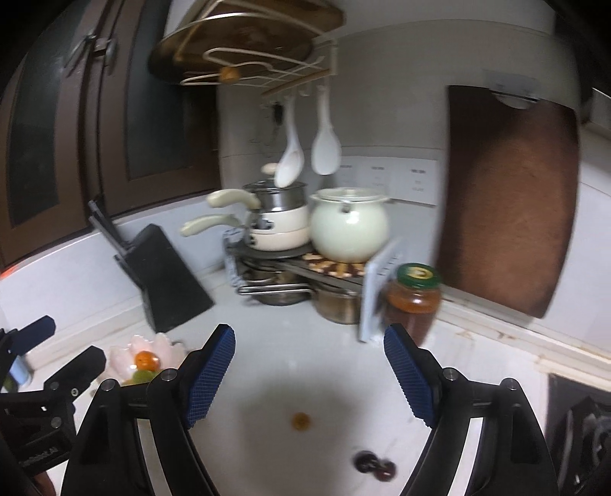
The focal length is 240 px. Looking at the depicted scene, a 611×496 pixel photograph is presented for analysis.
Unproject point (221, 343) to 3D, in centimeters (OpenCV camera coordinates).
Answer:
(-3.8, 3.5, 9.3)

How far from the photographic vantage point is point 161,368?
0.336m

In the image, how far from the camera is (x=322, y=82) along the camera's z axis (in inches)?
14.87

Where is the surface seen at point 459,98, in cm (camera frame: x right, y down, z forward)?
(26.2, -28.7, 27.2)

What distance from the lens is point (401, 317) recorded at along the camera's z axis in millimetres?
362

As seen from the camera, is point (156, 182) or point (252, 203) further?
point (156, 182)

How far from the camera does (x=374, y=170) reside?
47.3 centimetres

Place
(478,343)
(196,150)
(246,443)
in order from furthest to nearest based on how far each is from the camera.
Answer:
1. (196,150)
2. (478,343)
3. (246,443)

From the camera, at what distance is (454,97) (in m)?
0.277

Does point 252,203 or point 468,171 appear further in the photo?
point 252,203

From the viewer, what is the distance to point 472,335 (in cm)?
39.4

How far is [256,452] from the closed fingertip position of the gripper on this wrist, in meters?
0.246

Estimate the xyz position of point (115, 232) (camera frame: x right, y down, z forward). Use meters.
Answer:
(-0.366, -0.057, 0.331)

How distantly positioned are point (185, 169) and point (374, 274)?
0.555 m

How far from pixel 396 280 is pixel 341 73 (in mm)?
486

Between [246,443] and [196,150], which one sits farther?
[196,150]

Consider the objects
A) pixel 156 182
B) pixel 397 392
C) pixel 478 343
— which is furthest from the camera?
pixel 156 182

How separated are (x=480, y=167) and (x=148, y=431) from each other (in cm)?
64.5

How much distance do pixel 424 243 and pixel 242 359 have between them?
1.405 ft

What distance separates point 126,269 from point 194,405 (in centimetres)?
43.0

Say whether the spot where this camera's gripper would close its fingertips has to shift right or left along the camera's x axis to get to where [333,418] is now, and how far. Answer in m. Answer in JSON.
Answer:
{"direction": "right", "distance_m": 0.034}

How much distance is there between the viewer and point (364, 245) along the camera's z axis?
1.343ft

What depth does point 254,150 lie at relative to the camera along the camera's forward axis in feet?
1.947

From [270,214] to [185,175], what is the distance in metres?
0.303

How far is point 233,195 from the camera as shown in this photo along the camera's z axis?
0.372 m

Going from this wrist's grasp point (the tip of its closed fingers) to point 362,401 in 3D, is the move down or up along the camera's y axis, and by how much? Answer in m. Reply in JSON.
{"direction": "down", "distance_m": 0.173}

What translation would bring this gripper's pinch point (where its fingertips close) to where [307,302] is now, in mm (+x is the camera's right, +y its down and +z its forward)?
(-5, 60, 432)
